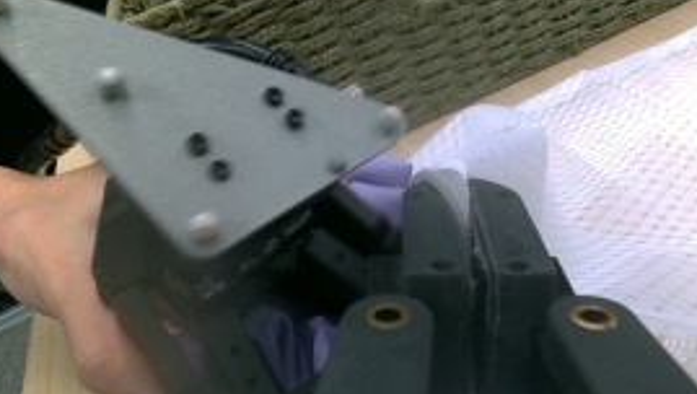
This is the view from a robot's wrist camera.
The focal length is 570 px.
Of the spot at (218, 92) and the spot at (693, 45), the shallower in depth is the spot at (218, 92).
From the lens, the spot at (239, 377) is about fourteen centimetres away.
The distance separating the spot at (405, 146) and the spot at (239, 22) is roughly twelve centimetres.
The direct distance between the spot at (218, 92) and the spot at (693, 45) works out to thirty-one centimetres.
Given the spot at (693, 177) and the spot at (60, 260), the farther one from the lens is the spot at (693, 177).
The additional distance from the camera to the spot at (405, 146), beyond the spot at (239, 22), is five centimetres.
